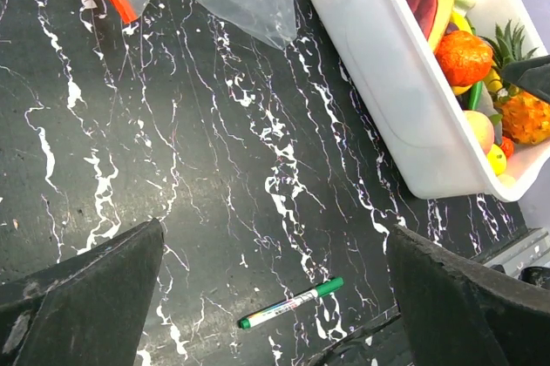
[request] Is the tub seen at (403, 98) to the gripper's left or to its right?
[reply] right
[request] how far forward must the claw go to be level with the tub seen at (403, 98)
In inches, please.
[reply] 12.6
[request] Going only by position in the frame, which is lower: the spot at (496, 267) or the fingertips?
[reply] the spot at (496, 267)
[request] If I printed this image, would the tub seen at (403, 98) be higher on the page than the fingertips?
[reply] yes
